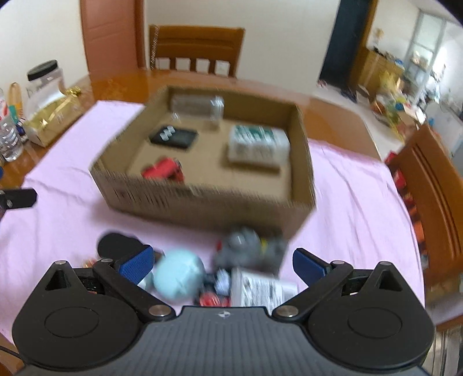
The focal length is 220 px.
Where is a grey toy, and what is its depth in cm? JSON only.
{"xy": [243, 250], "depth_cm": 20.5}
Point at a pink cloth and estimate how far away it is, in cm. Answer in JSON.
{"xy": [359, 224], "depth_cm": 28.5}
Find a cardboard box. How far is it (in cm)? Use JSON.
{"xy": [222, 195], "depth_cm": 20.3}
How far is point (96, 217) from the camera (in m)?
0.256
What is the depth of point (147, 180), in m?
0.205
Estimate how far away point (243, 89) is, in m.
0.522
